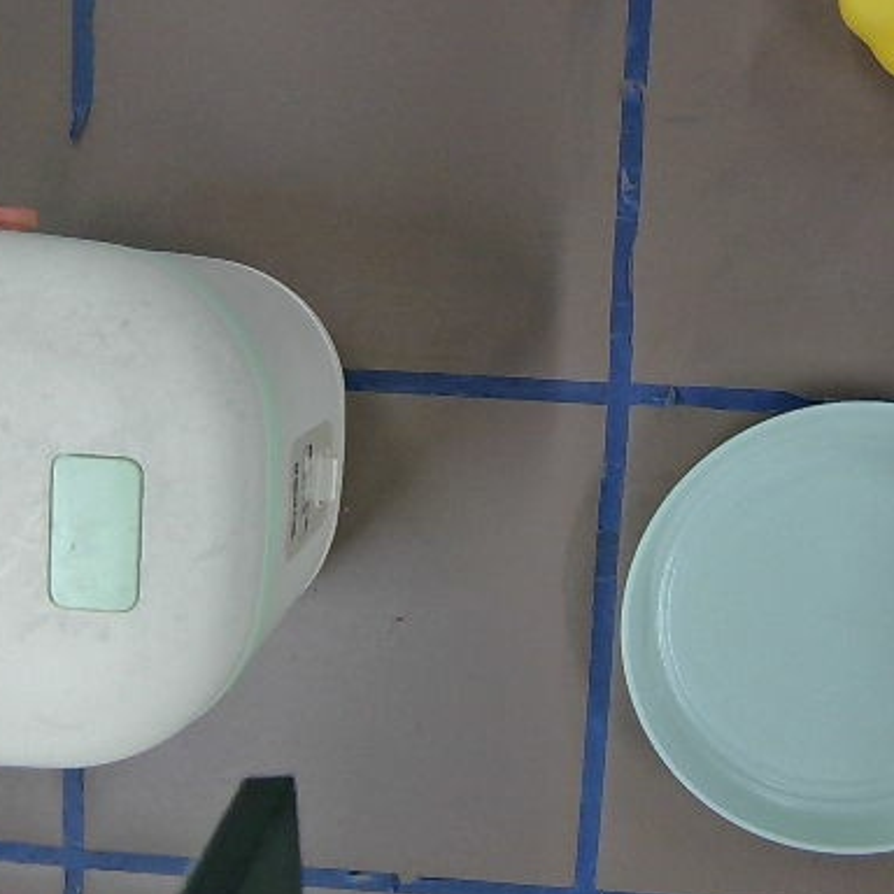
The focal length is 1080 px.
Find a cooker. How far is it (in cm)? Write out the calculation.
Position in the image: (15, 431)
Opposite edges: (62, 238), (62, 767)
Size in the image = 767 − 238 = 529 px
Physical size ≈ 16.0 cm
Distance = focal length × physical size / size in the image = 1080 × 16.0 / 529 = 32.7 cm
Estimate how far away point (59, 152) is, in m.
0.49
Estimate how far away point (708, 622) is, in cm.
48.6
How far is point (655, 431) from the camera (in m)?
0.49
